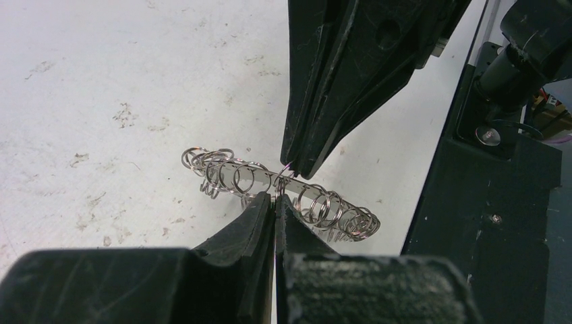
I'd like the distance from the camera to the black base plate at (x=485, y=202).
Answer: around 32.0 centimeters
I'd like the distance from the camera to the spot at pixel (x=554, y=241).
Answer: around 30.3 centimeters
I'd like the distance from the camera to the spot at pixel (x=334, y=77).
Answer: around 11.4 centimeters
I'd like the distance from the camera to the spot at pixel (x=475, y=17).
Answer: around 47.4 centimeters
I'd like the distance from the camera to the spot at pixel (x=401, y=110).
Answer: around 37.6 centimeters
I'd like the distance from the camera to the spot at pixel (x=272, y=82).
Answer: around 38.6 centimeters
